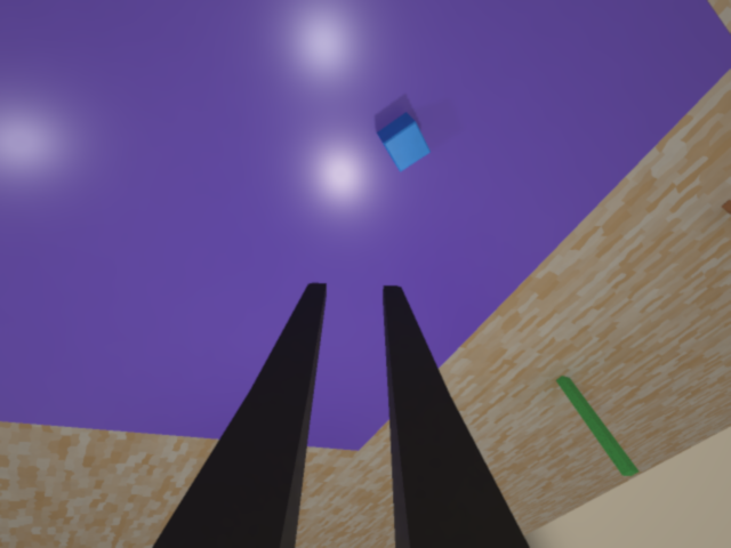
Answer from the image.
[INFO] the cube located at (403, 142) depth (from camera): 322 mm
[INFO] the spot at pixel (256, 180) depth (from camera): 355 mm
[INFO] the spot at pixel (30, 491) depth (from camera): 1800 mm
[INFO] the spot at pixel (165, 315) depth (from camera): 441 mm
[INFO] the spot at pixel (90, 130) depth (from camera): 302 mm
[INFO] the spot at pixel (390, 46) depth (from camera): 303 mm
